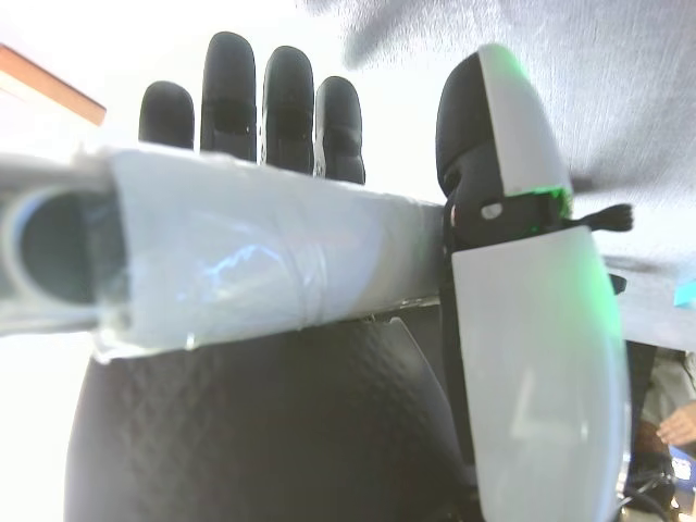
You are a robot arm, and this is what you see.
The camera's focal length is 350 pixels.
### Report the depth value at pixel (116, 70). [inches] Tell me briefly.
Estimated at 7.1 in.

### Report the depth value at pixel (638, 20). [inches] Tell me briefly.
Estimated at 3.4 in.

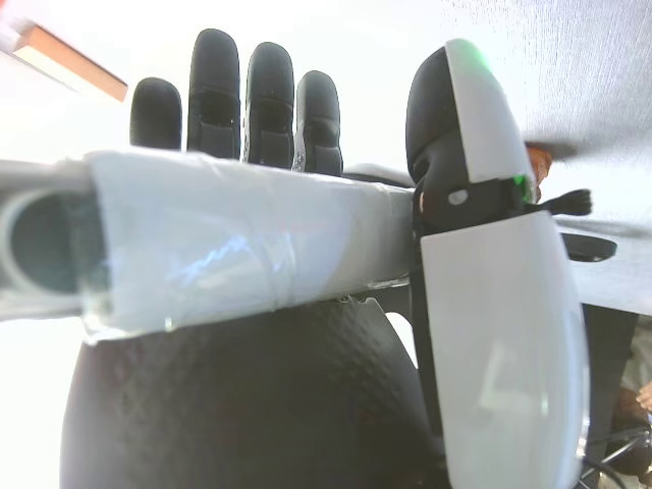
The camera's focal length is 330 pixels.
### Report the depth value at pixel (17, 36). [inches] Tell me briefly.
Estimated at 7.5 in.

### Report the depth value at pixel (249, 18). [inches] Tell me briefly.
Estimated at 5.7 in.

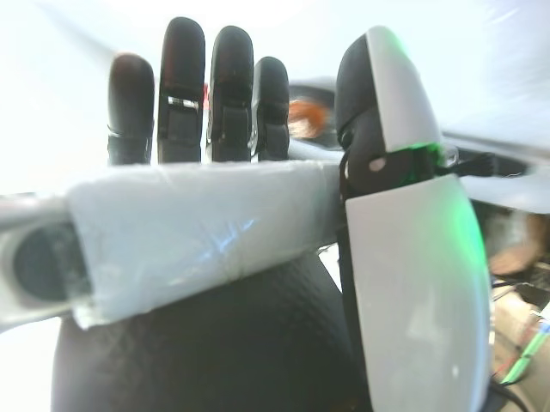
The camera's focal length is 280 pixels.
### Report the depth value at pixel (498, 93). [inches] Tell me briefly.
Estimated at 6.6 in.

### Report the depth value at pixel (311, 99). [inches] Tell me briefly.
Estimated at 9.2 in.

